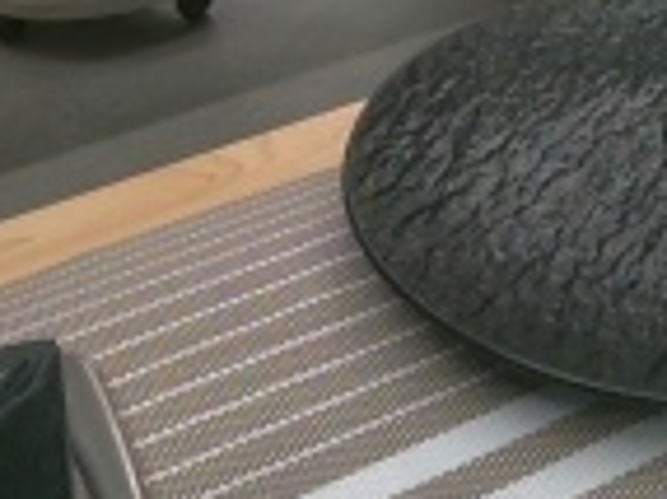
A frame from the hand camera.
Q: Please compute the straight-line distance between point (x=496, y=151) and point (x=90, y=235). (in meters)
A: 0.151 meters
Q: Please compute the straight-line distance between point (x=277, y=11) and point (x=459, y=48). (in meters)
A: 1.489 meters
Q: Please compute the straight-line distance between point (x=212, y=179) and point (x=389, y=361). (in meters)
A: 0.141 meters
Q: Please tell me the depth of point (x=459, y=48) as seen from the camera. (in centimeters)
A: 35.3 centimeters
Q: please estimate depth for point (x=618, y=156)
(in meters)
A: 0.315 meters
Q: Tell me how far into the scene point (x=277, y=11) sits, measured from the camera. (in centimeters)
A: 179.6 centimeters
